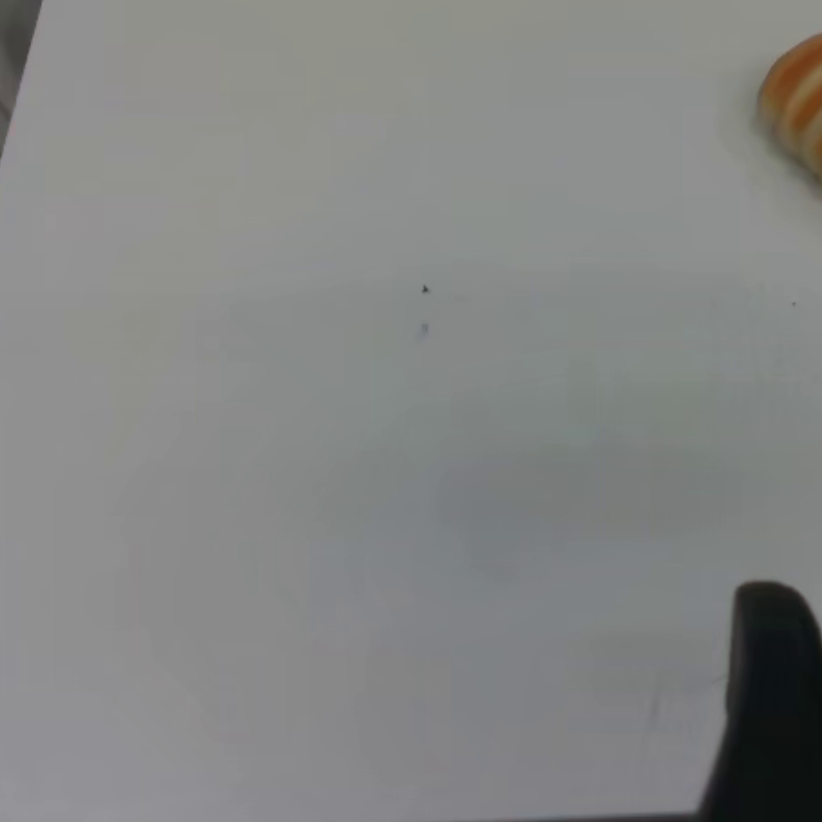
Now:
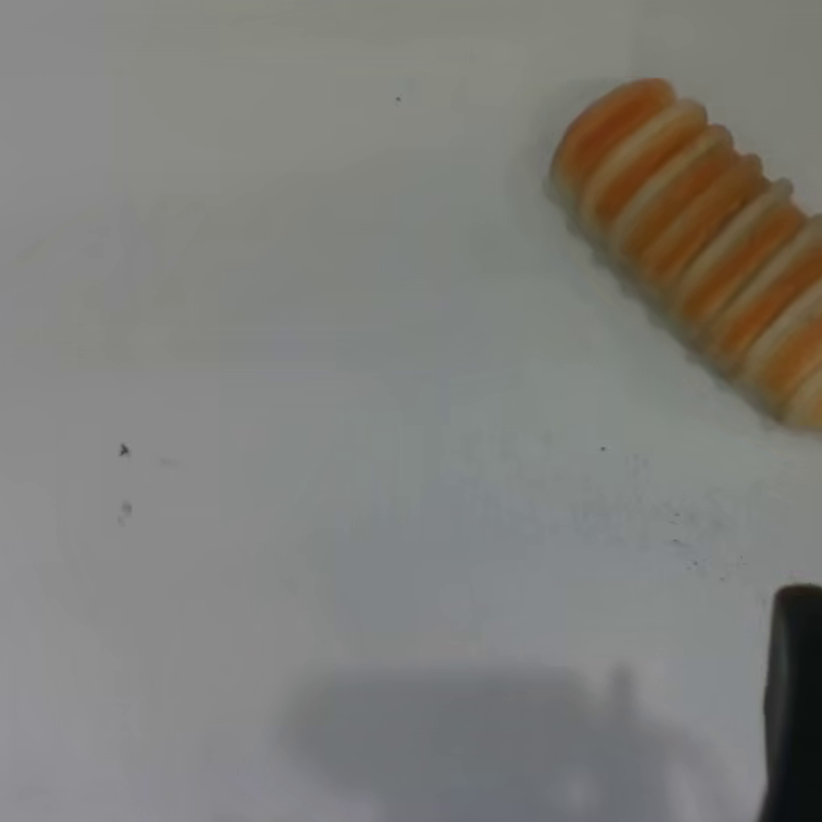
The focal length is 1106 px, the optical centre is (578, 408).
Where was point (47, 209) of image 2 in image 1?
[386, 144]
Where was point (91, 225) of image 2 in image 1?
[415, 154]
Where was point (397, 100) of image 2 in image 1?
[637, 75]
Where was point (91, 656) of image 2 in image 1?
[409, 424]
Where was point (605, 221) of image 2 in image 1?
[799, 131]
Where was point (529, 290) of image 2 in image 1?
[738, 197]
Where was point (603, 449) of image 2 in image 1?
[798, 305]
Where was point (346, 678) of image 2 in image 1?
[596, 449]
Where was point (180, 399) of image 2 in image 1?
[475, 263]
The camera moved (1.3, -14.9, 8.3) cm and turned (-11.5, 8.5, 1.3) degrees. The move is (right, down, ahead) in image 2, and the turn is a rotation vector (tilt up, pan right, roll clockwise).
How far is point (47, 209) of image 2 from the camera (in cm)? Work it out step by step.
Same point in image 1: (386, 144)
Lens distortion: small
Without the rotation = (386, 144) rotated by (11.5, -8.5, -1.3) degrees = (180, -116)
Disparity in y = -116 - 209 = -325 px
Pixels from centre = -116 - 408 = -524 px
Depth = (focal length * move down - pixels from centre * move ahead) / disparity = (1106 * (-14.9) - (-524) * 8.3) / (-325) = (-16479.4 - (-4349.2)) / (-325) = -12130.2 / (-325) = 37.3 cm
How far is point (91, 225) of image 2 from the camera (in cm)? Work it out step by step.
Same point in image 1: (415, 154)
Lens distortion: small
Without the rotation = (415, 154) rotated by (11.5, -8.5, -1.3) degrees = (214, -103)
Disparity in y = -103 - 225 = -328 px
Pixels from centre = -103 - 408 = -511 px
Depth = (focal length * move down - pixels from centre * move ahead) / disparity = (1106 * (-14.9) - (-511) * 8.3) / (-328) = (-16479.4 - (-4241.3)) / (-328) = -12238.1 / (-328) = 37.3 cm
